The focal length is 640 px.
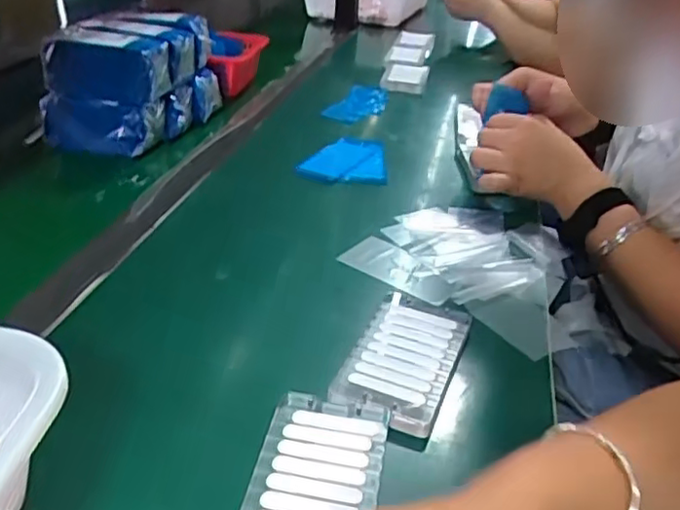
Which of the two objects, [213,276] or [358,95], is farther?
[358,95]

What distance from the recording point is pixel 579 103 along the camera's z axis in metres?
0.724

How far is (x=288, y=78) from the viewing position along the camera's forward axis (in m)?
0.986

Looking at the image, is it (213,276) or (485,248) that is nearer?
(213,276)

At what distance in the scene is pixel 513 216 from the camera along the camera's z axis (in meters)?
0.626

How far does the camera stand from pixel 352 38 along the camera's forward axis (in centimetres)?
121.6

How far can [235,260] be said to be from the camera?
54.1 cm

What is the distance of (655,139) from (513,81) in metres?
0.165

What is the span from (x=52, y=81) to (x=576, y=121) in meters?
0.592

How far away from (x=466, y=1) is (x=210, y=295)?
0.963 meters

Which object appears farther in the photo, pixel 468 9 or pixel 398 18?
pixel 398 18

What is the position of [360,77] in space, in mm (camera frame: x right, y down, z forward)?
(40, -341, 1221)

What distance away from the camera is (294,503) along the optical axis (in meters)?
0.329

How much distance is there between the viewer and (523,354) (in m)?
0.461

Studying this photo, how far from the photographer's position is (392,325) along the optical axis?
0.460m

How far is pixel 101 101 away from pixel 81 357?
35.7cm

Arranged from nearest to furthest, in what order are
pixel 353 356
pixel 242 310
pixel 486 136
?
pixel 353 356 → pixel 242 310 → pixel 486 136

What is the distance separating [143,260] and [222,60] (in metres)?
0.420

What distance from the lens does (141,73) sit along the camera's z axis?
66.4 cm

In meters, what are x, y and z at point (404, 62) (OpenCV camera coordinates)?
(0.103, -0.305, 1.011)

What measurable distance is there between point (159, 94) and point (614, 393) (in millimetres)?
558

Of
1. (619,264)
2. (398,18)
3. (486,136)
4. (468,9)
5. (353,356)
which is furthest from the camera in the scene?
(398,18)

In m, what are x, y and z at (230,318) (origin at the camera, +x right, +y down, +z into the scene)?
(-0.083, 0.048, 0.480)
